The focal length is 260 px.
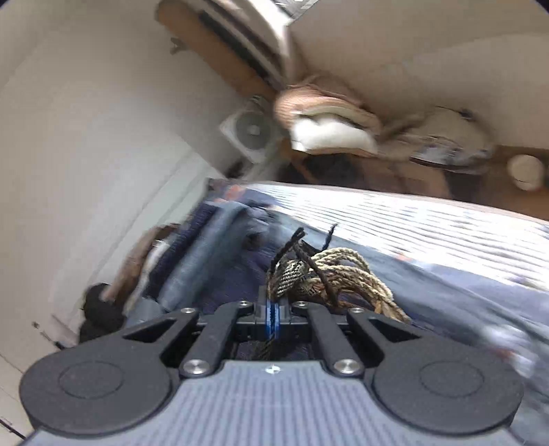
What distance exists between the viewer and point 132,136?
1518mm

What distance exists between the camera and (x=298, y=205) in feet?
2.612

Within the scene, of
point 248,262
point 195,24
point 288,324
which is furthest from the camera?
point 195,24

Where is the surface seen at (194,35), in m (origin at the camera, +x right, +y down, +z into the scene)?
(-0.517, -1.226, 1.289)

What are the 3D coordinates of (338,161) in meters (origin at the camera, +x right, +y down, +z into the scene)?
(0.287, -0.278, 1.108)

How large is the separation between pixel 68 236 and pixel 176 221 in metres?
0.867

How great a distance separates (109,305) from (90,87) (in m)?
1.547

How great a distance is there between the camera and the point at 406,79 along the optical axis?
795 millimetres

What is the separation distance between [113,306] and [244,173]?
1174mm

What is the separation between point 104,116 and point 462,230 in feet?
6.598

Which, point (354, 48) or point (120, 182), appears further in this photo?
point (120, 182)

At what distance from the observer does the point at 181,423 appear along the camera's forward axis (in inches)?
1.52

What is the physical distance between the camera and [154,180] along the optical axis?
1.602m

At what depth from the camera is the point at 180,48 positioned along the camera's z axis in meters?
1.529

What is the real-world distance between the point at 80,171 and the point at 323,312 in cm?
195.4

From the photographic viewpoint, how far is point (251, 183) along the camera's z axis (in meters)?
1.292

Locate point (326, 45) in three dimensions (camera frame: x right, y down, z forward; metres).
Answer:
(0.237, -0.809, 0.948)

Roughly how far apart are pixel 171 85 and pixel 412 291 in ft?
6.227

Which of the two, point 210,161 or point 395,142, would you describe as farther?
point 210,161

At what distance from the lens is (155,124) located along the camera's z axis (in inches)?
61.55

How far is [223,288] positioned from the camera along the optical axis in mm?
439

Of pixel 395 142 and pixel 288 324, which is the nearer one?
pixel 288 324

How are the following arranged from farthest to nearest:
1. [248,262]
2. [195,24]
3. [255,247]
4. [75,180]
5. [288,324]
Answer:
[75,180], [195,24], [255,247], [248,262], [288,324]
